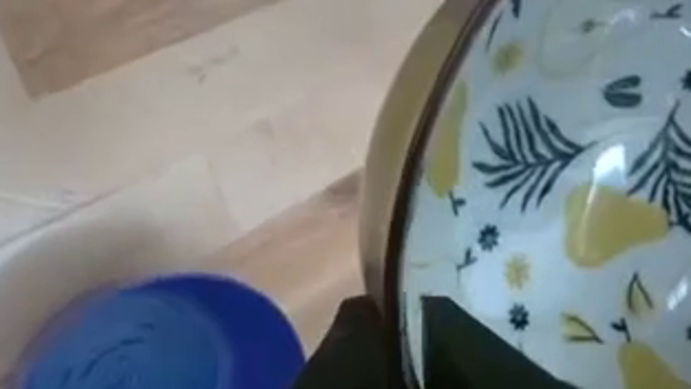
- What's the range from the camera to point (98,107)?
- 259 mm
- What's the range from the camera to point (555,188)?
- 143 mm
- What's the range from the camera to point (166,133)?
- 277 mm
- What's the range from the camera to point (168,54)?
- 273 mm
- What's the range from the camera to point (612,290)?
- 151 mm
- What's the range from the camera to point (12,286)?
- 249 mm
